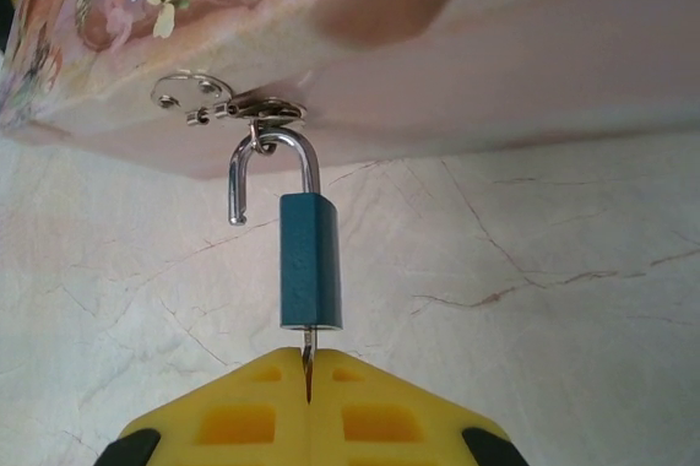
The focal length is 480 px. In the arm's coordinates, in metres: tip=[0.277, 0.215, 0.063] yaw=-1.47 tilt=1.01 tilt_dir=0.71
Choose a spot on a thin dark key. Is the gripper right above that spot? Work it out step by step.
Thin dark key: pixel (307, 355)
Going straight down, the gripper lands at: (444, 366)
Offset right in the picture ≈ 0.004 m
Offset up in the picture ≈ 0.004 m
Picture right, in the arm's axes = (cos(yaw), sin(yaw)) = (cos(-1.47), sin(-1.47)) = (0.101, -0.995)
Picture up, in the arm's axes = (-sin(yaw), cos(yaw)) = (0.995, 0.101)
Move = offset right × picture right + offset up × picture up = 0.004 × (0.101, -0.995) + 0.004 × (0.995, 0.101) = (0.004, -0.004) m
Target = tip + move = (0.277, 0.215) + (0.004, -0.004) = (0.281, 0.211) m
Distance to move = √(0.004² + (-0.004)²) = 0.006 m
Lined up (within 0.02 m)? 0.006 < 0.02, so yes
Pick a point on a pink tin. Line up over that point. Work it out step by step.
Pink tin: pixel (406, 9)
Going straight down, the gripper lands at: (444, 366)
Offset right in the picture ≈ 0.038 m (as if seen from straight overhead; perspective puts the point's pixel left of the landing spot)
Offset up in the picture ≈ 0.050 m
Picture right, in the arm's axes = (cos(yaw), sin(yaw)) = (cos(-1.47), sin(-1.47)) = (0.101, -0.995)
Picture up, in the arm's axes = (-sin(yaw), cos(yaw)) = (0.995, 0.101)
Move = offset right × picture right + offset up × picture up = 0.038 × (0.101, -0.995) + 0.050 × (0.995, 0.101) = (0.054, -0.033) m
Target = tip + move = (0.277, 0.215) + (0.054, -0.033) = (0.331, 0.182) m
Distance to move = √(0.054² + (-0.033)²) = 0.063 m
Lined up before the move (within 0.02 m)? 0.063 ≥ 0.02, so no
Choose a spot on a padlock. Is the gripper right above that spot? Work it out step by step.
Padlock: pixel (310, 263)
Going straight down, the gripper lands at: (444, 366)
Offset right in the picture ≈ 0.005 m (as if seen from straight overhead; perspective puts the point's pixel left of the landing spot)
Offset up in the picture ≈ 0.021 m
Picture right, in the arm's axes = (cos(yaw), sin(yaw)) = (cos(-1.47), sin(-1.47)) = (0.101, -0.995)
Picture up, in the arm's axes = (-sin(yaw), cos(yaw)) = (0.995, 0.101)
Move = offset right × picture right + offset up × picture up = 0.005 × (0.101, -0.995) + 0.021 × (0.995, 0.101) = (0.021, -0.003) m
Target = tip + move = (0.277, 0.215) + (0.021, -0.003) = (0.298, 0.212) m
Distance to move = √(0.021² + (-0.003)²) = 0.021 m
Lined up (within 0.02 m)? 0.021 ≥ 0.02, so no
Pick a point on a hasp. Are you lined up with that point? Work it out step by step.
Hasp: pixel (265, 113)
Going straight down, the gripper lands at: (444, 366)
Offset right in the picture ≈ -0.009 m
Offset up in the picture ≈ 0.057 m
Picture right, in the arm's axes = (cos(yaw), sin(yaw)) = (cos(-1.47), sin(-1.47)) = (0.101, -0.995)
Picture up, in the arm's axes = (-sin(yaw), cos(yaw)) = (0.995, 0.101)
Move = offset right × picture right + offset up × picture up = -0.009 × (0.101, -0.995) + 0.057 × (0.995, 0.101) = (0.056, 0.015) m
Target = tip + move = (0.277, 0.215) + (0.056, 0.015) = (0.333, 0.230) m
Distance to move = √(0.056² + 0.015²) = 0.058 m
Lined up (within 0.02 m)? 0.058 ≥ 0.02, so no
